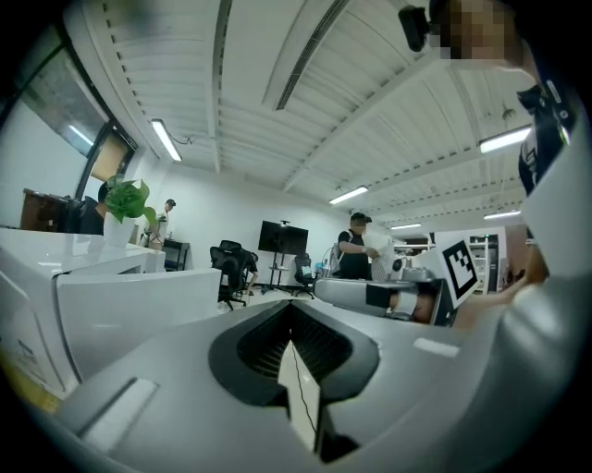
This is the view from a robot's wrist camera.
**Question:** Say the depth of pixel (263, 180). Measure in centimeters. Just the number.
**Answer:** 349.1

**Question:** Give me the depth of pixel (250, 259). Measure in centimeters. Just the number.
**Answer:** 192.4

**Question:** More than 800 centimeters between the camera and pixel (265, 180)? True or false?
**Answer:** false

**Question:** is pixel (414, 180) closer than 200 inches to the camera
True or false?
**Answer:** true

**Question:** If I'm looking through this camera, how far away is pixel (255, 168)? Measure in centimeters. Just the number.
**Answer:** 306.6

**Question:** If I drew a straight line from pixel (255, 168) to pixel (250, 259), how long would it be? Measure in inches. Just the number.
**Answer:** 88.8

